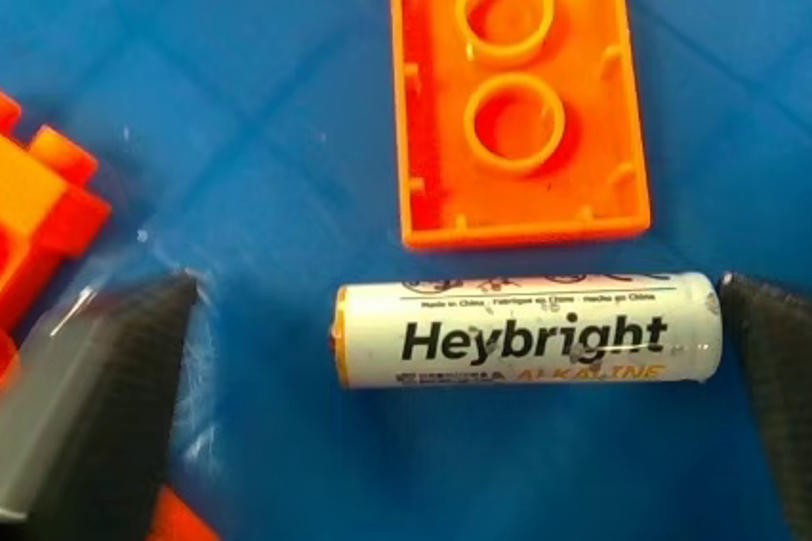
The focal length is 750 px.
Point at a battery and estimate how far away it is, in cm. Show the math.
Location: (549, 328)
Opposite edges: (332, 334), (721, 325)
Span in pixels = √((721 - 332)² + (334 - 325)²) = 389 px
True span ≈ 4.8 cm
Distance from the camera = focal length · true span / span in pixels = 750 · 4.8 / 389 = 9.3 cm
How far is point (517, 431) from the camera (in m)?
0.103
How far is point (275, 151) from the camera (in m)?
0.115
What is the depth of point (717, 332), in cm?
9.2
